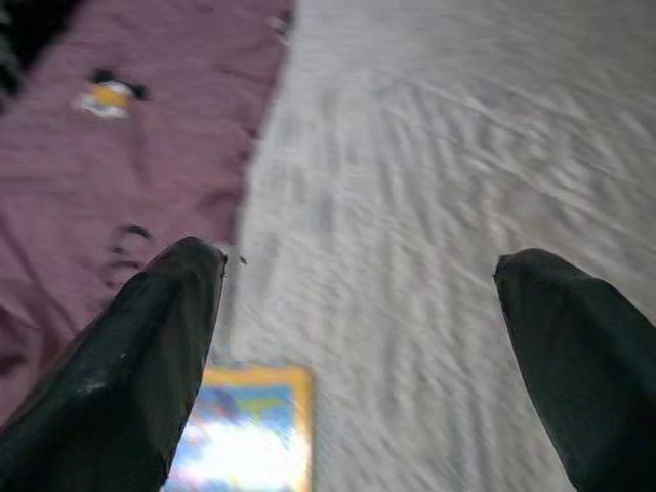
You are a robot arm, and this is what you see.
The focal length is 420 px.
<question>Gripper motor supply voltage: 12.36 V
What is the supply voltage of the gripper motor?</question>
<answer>12.36 V</answer>
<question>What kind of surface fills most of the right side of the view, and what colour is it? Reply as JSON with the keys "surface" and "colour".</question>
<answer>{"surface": "wrinkled cloth", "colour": "grey"}</answer>
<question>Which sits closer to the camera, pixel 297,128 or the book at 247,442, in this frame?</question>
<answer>the book at 247,442</answer>
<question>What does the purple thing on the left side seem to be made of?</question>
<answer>It seems to be made of soft fabric.</answer>
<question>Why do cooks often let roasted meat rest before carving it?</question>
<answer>Resting helps the meat keep more of its juices when it is cut.</answer>
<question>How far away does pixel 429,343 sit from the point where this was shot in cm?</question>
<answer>roughly 42.0 cm</answer>
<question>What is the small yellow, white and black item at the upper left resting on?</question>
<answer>The purple cloth</answer>
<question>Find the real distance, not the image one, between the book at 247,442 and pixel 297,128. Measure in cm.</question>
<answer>roughly 44.8 cm</answer>
